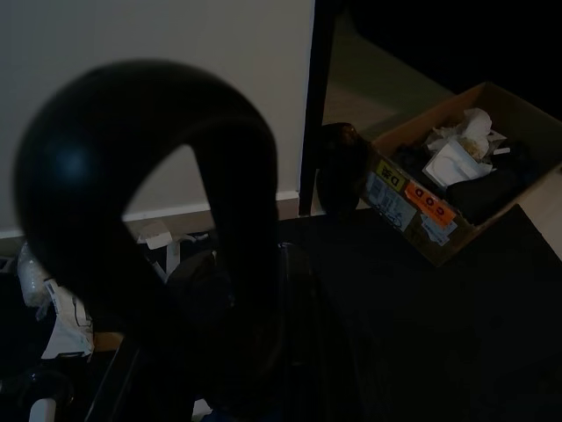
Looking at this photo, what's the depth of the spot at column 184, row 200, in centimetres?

From where the picture was taken, the spot at column 184, row 200 is about 76.7 cm away.

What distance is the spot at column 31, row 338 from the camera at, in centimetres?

From the viewpoint of this photo, the spot at column 31, row 338 is 68.4 cm away.

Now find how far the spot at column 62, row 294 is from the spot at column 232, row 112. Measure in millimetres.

In the real scene, the spot at column 232, row 112 and the spot at column 62, row 294 are separated by 796 mm, point to point.

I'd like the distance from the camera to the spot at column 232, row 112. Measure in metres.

The estimated depth of the spot at column 232, row 112 from the camera is 0.057 m.

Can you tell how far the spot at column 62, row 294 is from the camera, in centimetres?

The spot at column 62, row 294 appears at a camera distance of 70.2 cm.

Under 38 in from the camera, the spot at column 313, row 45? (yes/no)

yes

